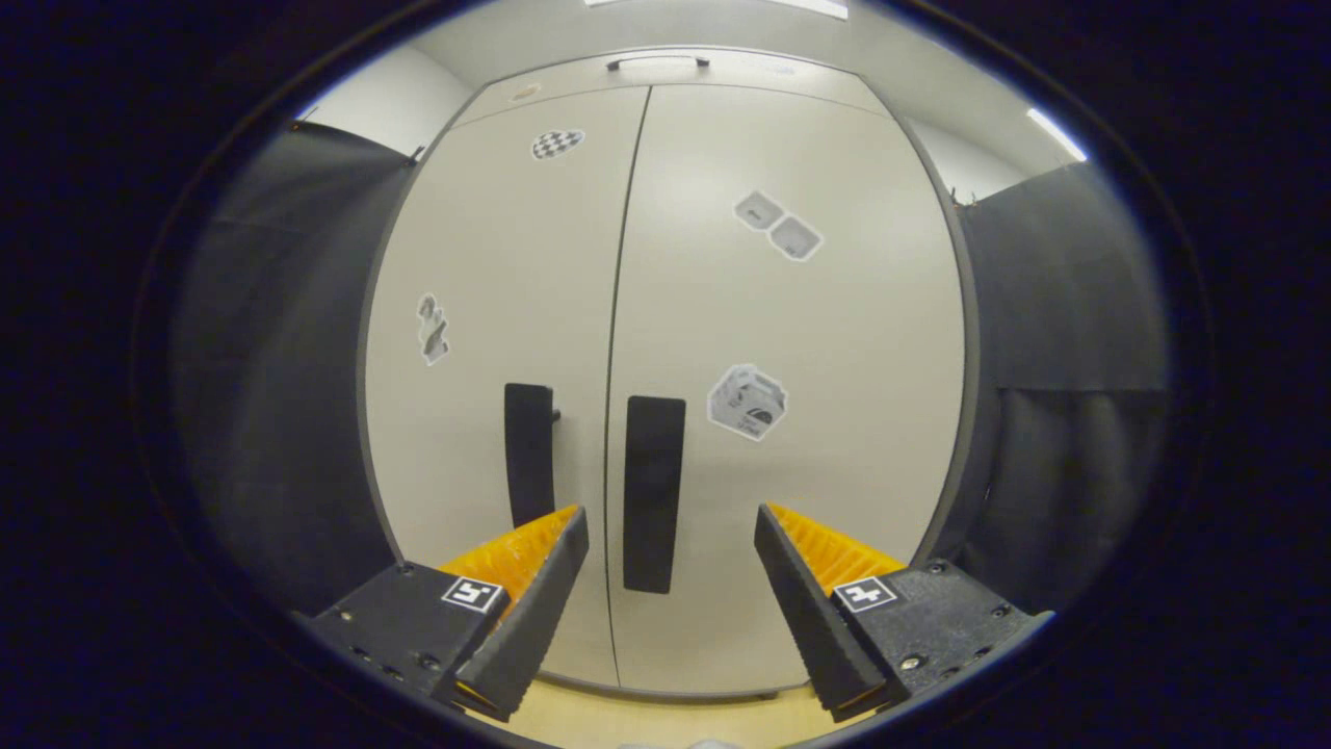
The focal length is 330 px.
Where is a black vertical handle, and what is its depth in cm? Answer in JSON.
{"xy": [653, 445], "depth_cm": 17.1}
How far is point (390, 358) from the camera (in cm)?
21.9
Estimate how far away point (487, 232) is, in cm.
21.0
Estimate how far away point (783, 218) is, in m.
0.19
